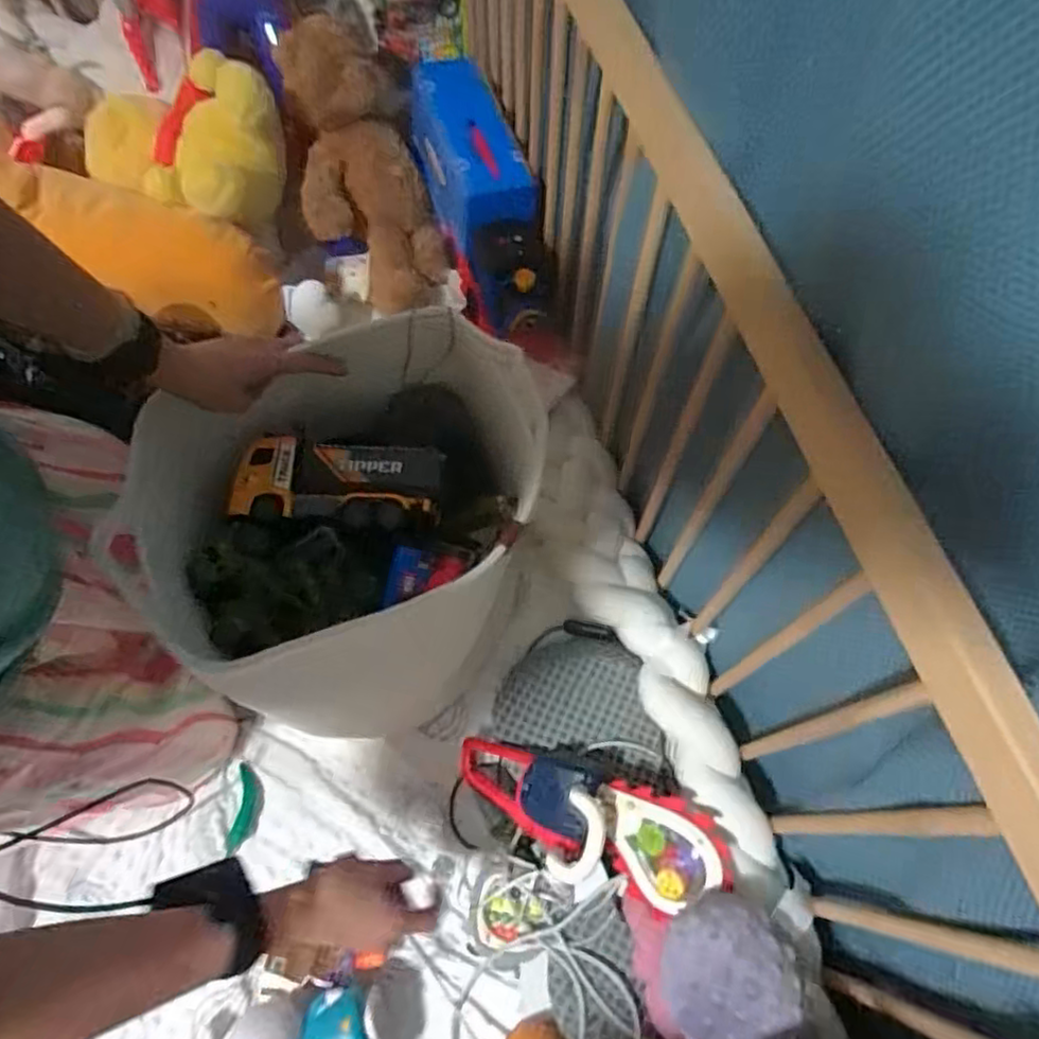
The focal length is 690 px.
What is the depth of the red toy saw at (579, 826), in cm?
69.5
